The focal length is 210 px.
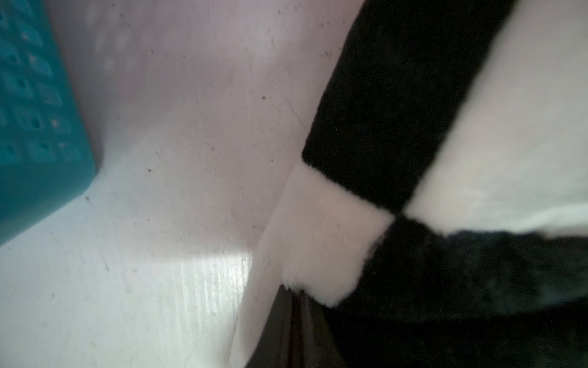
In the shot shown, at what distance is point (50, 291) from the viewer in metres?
0.113

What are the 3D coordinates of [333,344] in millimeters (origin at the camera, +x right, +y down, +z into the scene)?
(12, 46, 62)

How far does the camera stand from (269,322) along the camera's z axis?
0.232ft

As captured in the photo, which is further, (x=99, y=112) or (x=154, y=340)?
(x=154, y=340)

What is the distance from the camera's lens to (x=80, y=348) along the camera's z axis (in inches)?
4.71

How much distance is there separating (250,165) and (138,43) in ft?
0.245

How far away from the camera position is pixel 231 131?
0.106m

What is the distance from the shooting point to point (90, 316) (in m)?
0.117

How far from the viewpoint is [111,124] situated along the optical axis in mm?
102

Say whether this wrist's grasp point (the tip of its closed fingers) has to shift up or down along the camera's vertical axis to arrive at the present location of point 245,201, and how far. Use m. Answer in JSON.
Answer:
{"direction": "up", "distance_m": 0.040}

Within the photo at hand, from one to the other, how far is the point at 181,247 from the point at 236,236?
0.101 feet

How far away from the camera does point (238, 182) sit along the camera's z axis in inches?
4.37

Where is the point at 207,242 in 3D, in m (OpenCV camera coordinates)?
(-0.048, 0.032, 0.115)

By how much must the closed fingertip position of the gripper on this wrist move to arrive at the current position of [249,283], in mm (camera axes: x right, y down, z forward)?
(-26, 5, 24)

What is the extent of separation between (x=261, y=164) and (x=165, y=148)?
0.049 m

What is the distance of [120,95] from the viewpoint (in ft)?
0.328

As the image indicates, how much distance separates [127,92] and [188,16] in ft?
0.148

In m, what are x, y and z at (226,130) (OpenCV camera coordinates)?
(-0.035, -0.025, 0.106)

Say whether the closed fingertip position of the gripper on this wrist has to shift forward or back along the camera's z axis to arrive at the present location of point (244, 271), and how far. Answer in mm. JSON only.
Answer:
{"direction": "forward", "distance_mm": 25}

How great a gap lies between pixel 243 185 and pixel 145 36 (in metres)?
0.080

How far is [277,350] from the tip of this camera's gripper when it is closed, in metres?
0.036

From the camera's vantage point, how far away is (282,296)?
8.4 cm

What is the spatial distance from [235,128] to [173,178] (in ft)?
0.133
